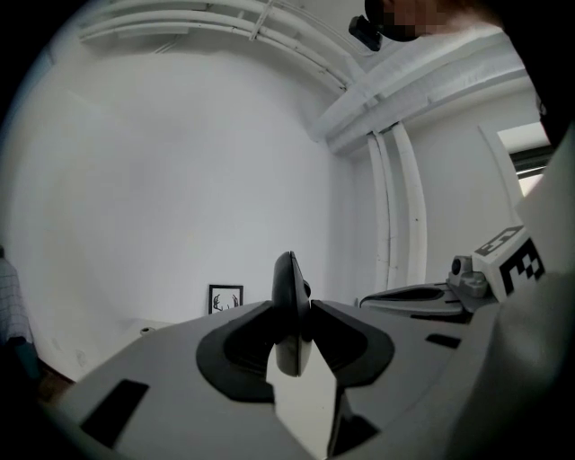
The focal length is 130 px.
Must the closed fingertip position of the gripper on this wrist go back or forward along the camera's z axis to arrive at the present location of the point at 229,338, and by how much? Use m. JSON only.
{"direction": "back", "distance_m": 0.058}

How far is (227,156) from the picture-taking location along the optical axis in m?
0.608

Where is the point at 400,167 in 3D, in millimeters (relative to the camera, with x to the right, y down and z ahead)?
(650, -376, 618)

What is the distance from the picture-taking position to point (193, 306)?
0.469 metres

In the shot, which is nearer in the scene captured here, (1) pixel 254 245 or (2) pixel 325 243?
(1) pixel 254 245

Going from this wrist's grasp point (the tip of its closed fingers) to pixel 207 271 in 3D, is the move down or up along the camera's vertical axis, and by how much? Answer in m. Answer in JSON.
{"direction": "down", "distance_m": 0.122}

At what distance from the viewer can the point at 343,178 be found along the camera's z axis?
40.81 inches

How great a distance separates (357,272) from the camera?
38.60 inches

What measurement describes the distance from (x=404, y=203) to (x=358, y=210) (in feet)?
1.515

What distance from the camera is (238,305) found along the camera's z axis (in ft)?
1.789

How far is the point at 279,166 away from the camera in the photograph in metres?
0.752

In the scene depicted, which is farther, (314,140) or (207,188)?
(314,140)

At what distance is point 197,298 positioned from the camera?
483 millimetres

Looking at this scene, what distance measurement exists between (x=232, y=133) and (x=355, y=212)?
105.0 centimetres

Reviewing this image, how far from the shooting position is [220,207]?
577 millimetres

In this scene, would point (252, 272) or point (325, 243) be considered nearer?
point (252, 272)

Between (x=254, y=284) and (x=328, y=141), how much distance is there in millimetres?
1185

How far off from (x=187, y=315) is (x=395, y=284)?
0.996 m

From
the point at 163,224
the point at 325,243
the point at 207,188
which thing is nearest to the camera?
the point at 163,224

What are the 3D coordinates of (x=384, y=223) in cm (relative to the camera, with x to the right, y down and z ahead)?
(53.2, -4.6, 67.0)

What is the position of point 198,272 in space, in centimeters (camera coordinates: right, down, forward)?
(-39.1, 17.7, 50.2)

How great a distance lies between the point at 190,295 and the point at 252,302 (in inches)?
11.21

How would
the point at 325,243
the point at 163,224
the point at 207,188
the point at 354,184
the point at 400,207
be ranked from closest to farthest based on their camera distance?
the point at 163,224, the point at 207,188, the point at 400,207, the point at 325,243, the point at 354,184

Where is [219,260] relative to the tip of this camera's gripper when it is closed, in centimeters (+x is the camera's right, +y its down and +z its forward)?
(-31.6, 7.4, 44.3)

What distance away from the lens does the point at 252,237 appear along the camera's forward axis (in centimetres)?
63.5

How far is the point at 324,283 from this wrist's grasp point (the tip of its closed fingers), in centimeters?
79.9

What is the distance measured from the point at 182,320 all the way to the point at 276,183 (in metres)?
0.817
